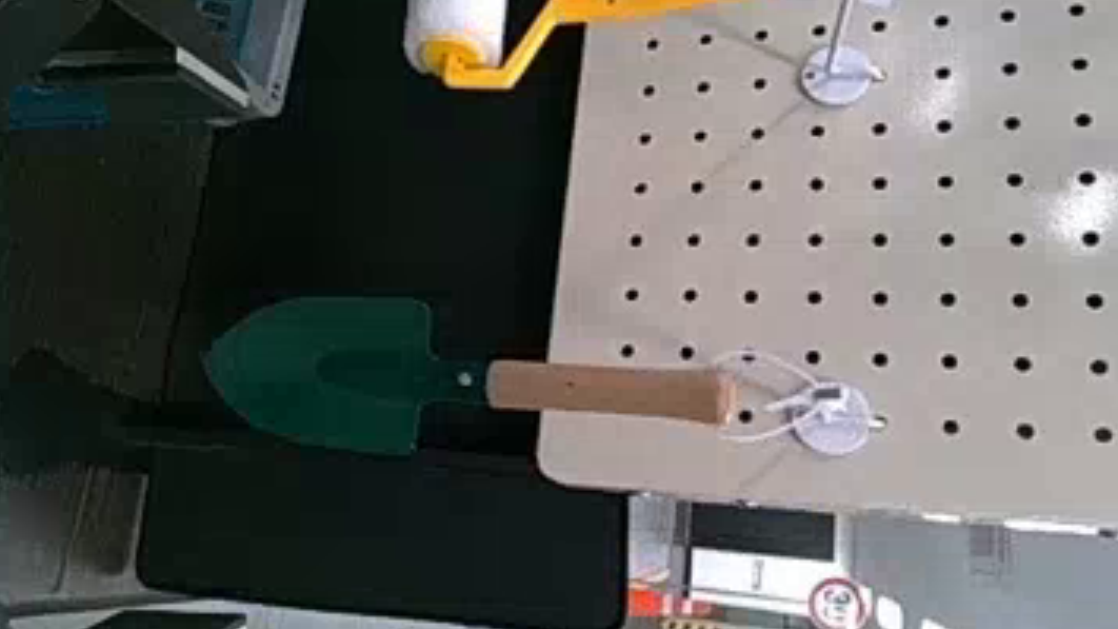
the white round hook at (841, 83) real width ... 3.3 centimeters
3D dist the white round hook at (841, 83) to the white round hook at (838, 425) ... 17.2 centimeters
